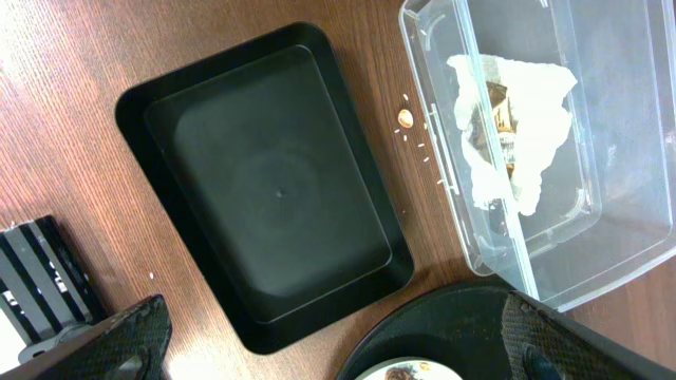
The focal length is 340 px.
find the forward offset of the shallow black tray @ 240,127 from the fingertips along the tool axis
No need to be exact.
25 cm ahead.
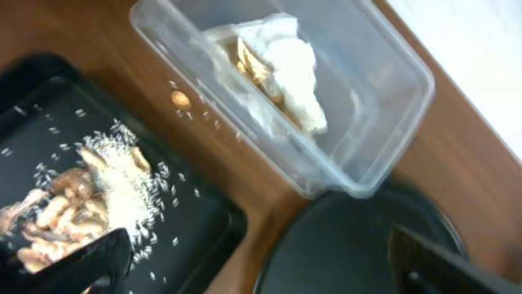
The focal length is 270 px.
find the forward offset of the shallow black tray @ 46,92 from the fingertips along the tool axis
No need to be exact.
20 cm ahead.
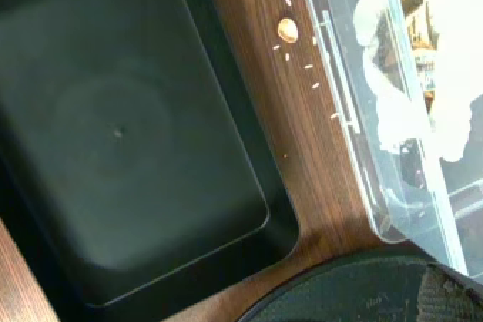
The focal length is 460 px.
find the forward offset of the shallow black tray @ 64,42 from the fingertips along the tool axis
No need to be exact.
25 cm ahead.
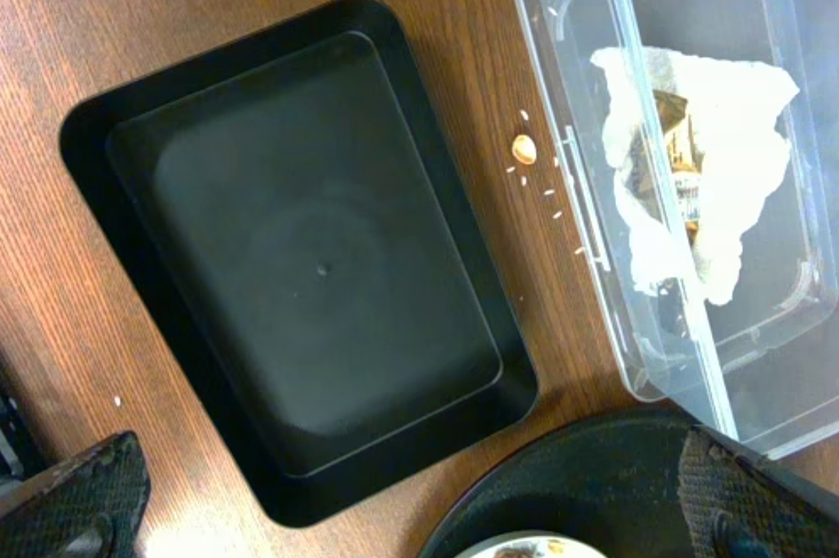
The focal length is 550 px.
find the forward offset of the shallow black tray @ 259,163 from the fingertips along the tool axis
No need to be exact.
25 cm ahead.
